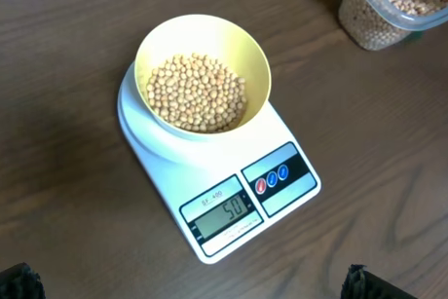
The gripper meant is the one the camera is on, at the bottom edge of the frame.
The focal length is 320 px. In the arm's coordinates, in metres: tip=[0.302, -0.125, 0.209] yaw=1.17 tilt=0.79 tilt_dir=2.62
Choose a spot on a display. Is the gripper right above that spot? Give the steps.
Display: at (229, 210)
Spot straight below the gripper: (165, 284)
Offset right in the picture ≈ 0.059 m
Offset up in the picture ≈ 0.068 m
Picture right, in the arm's axes = (cos(yaw), sin(yaw)) = (cos(1.17), sin(1.17)) = (0.390, 0.921)
Picture up, in the arm's axes = (-sin(yaw), cos(yaw)) = (-0.921, 0.390)
Move = offset right * picture right + offset up * picture up = 0.059 * (0.390, 0.921) + 0.068 * (-0.921, 0.390) = (-0.040, 0.081) m
New position = tip + move = (0.302, -0.125) + (-0.040, 0.081) = (0.262, -0.044) m
Length of the move = sqrt((-0.040)^2 + 0.081^2) = 0.090 m
Lined up (within 0.02 m)? 0.090 >= 0.02, so no
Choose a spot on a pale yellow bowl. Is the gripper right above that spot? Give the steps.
Pale yellow bowl: at (204, 34)
Spot straight below the gripper: (165, 284)
Offset right in the picture ≈ 0.026 m
Offset up in the picture ≈ 0.227 m
Picture right, in the arm's axes = (cos(yaw), sin(yaw)) = (cos(1.17), sin(1.17)) = (0.390, 0.921)
Picture up, in the arm's axes = (-sin(yaw), cos(yaw)) = (-0.921, 0.390)
Move = offset right * picture right + offset up * picture up = 0.026 * (0.390, 0.921) + 0.227 * (-0.921, 0.390) = (-0.199, 0.112) m
New position = tip + move = (0.302, -0.125) + (-0.199, 0.112) = (0.103, -0.013) m
Length of the move = sqrt((-0.199)^2 + 0.112^2) = 0.228 m
Lined up (within 0.02 m)? 0.228 >= 0.02, so no
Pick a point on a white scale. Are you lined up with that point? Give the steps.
White scale: at (232, 181)
Spot straight below the gripper: (165, 284)
Offset right in the picture ≈ 0.061 m
Offset up in the picture ≈ 0.097 m
Picture right, in the arm's axes = (cos(yaw), sin(yaw)) = (cos(1.17), sin(1.17)) = (0.390, 0.921)
Picture up, in the arm's axes = (-sin(yaw), cos(yaw)) = (-0.921, 0.390)
Move = offset right * picture right + offset up * picture up = 0.061 * (0.390, 0.921) + 0.097 * (-0.921, 0.390) = (-0.066, 0.094) m
New position = tip + move = (0.302, -0.125) + (-0.066, 0.094) = (0.236, -0.031) m
Length of the move = sqrt((-0.066)^2 + 0.094^2) = 0.115 m
Lined up (within 0.02 m)? 0.115 >= 0.02, so no
